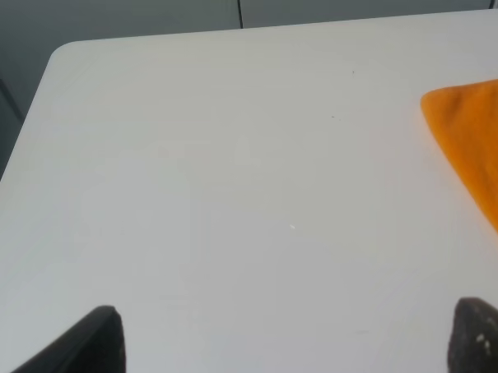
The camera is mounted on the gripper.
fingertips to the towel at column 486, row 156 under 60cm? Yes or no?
yes
